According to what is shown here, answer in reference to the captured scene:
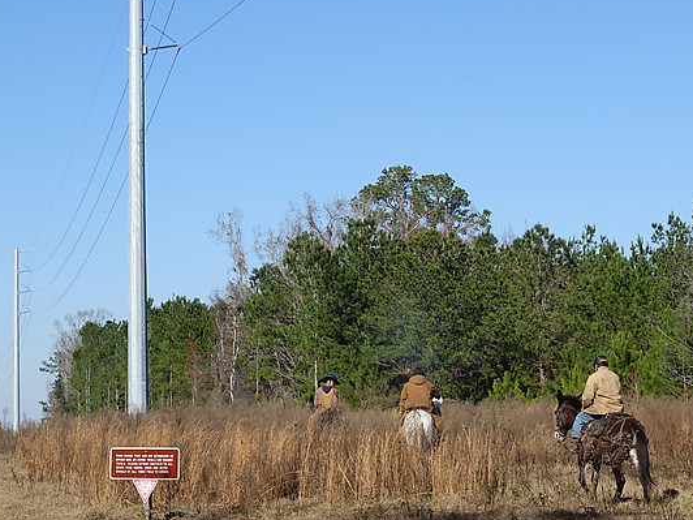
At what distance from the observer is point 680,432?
72.7 ft

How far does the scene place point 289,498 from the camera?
57.6ft

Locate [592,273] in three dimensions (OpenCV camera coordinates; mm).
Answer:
(10002, 532, 45196)

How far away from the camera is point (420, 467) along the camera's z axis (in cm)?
1768

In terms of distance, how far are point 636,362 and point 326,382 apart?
61.6ft

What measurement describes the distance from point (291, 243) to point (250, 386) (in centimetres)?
2360

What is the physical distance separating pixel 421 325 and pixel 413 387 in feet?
69.2

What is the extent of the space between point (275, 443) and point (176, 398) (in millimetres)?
59142

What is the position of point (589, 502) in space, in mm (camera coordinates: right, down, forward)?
(3519, 3509, 16105)

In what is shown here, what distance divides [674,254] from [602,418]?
2868cm

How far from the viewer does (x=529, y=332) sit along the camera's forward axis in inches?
1827

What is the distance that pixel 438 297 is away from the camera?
41446mm

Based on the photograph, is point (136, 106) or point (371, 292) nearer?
point (136, 106)

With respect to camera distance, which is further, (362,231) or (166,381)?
(166,381)

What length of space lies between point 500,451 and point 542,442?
4.60 meters

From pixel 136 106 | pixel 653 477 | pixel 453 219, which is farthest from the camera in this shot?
pixel 453 219

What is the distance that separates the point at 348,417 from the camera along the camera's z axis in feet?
79.6

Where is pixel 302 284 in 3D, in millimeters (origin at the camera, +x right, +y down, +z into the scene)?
(-1789, 1017, 45729)

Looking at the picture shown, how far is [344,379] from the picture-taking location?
4381 centimetres

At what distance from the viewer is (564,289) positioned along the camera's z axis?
4759cm

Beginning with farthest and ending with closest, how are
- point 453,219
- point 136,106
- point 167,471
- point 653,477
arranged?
1. point 453,219
2. point 136,106
3. point 653,477
4. point 167,471

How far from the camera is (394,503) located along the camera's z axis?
16.6 m

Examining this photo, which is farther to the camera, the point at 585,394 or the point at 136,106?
the point at 136,106
